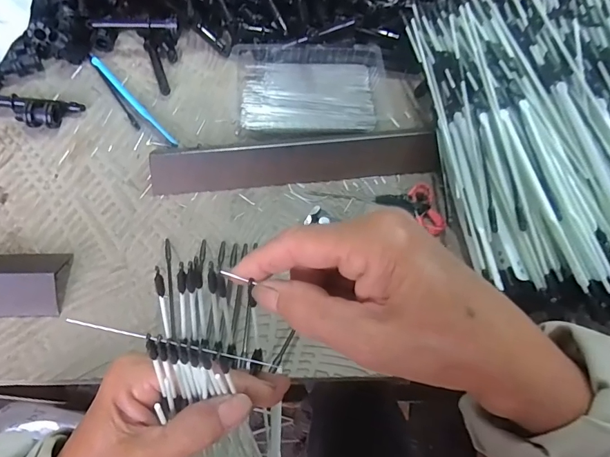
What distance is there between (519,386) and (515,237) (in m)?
0.187

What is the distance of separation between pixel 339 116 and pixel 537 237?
0.192 meters

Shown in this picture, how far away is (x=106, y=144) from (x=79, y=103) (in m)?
0.058

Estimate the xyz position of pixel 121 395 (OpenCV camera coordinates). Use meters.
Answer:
(-0.093, 0.085, 0.205)

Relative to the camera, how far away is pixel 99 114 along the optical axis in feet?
1.263

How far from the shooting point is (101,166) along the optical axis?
362 mm

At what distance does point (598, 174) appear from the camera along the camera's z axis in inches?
13.35

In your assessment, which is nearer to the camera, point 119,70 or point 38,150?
point 38,150

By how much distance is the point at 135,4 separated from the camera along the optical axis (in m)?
0.434

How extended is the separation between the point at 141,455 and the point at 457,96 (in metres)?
0.350

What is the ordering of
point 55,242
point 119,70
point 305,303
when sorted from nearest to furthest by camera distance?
1. point 305,303
2. point 55,242
3. point 119,70

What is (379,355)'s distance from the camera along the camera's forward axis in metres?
0.172

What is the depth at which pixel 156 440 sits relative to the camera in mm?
198

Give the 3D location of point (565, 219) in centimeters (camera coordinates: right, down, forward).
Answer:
(18.4, -0.7, 33.0)

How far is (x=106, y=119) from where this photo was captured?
38.5cm

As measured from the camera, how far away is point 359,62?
43.5 centimetres

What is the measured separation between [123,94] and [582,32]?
0.408m

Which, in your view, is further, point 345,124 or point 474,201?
point 345,124

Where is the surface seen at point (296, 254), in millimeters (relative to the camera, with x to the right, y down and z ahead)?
(-4, 11, 184)

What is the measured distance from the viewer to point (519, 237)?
33.4 centimetres

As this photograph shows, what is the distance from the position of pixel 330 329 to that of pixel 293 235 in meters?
0.042

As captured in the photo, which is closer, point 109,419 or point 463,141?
point 109,419

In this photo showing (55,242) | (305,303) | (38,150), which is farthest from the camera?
(38,150)
